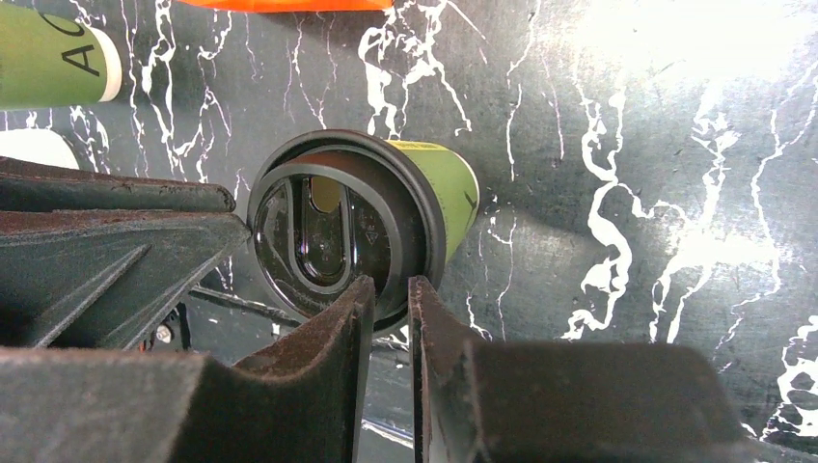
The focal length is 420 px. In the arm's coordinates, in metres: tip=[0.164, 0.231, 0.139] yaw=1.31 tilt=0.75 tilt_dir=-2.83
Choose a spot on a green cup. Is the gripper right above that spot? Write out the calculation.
Green cup: pixel (61, 65)
Going straight down, the gripper lands at: (392, 281)
Gap right in the picture ≈ -0.318 m
Gap up in the picture ≈ 0.099 m
Picture right, in the arm's axes = (cos(yaw), sin(yaw)) = (cos(1.31), sin(1.31)) = (0.258, 0.966)
Picture up, in the arm's axes = (-sin(yaw), cos(yaw)) = (-0.966, 0.258)
Move = gap right × picture right + gap up × picture up = -0.318 × (0.258, 0.966) + 0.099 × (-0.966, 0.258) = (-0.178, -0.282) m
New position = tip + move = (0.164, 0.231) + (-0.178, -0.282) = (-0.014, -0.051) m
Distance to move = √((-0.178)² + (-0.282)²) = 0.333 m
Lined up (within 0.02 m)? 0.333 ≥ 0.02, so no
